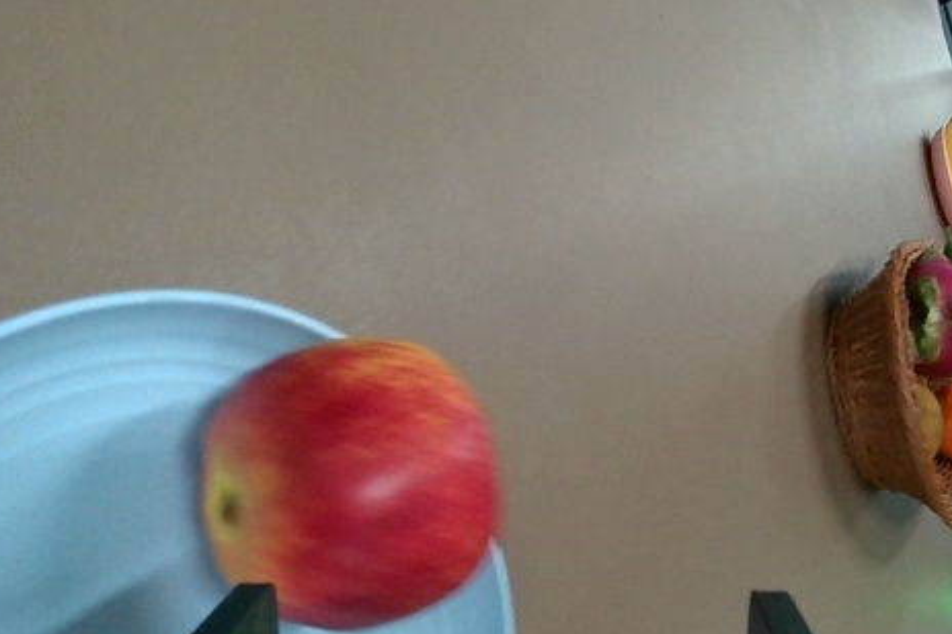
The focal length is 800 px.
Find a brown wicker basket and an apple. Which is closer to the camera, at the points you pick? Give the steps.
Brown wicker basket: at (870, 347), depth ~ 60.4 cm
Apple: at (349, 485), depth ~ 18.0 cm
Compare the depths: 18.0 < 60.4
Answer: apple
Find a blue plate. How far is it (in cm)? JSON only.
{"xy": [58, 571], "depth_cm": 18.3}
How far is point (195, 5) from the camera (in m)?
0.25
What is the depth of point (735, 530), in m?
0.46
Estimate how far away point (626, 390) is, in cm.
39.8
